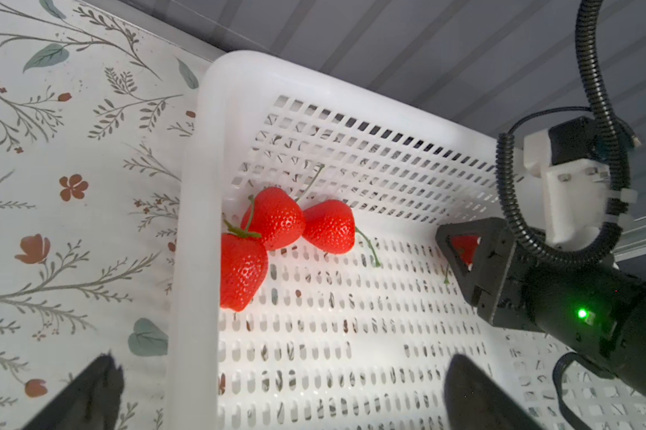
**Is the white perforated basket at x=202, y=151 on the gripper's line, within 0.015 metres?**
no

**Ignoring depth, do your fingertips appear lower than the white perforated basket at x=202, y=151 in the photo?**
yes

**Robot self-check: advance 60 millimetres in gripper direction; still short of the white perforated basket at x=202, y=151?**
yes

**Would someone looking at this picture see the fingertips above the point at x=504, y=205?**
no

